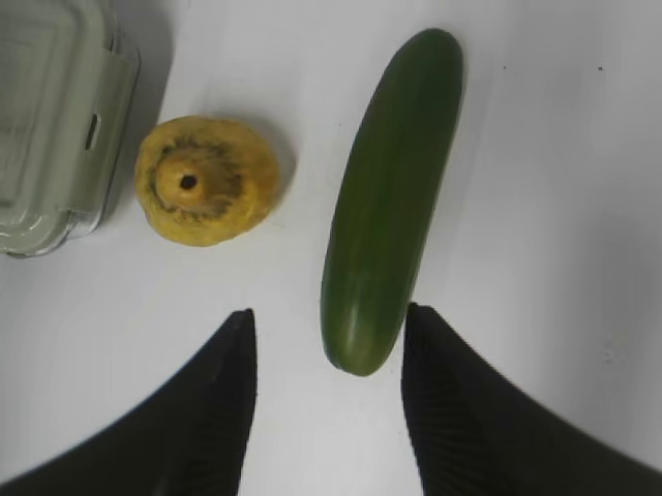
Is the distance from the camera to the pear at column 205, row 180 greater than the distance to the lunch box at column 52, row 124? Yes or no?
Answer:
no
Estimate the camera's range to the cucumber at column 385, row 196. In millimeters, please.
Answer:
247 mm
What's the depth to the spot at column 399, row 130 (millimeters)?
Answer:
249 mm
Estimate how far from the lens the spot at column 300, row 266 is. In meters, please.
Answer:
0.29 m
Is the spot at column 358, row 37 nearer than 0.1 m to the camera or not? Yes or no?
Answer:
no
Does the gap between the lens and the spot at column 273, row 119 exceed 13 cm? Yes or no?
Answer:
yes
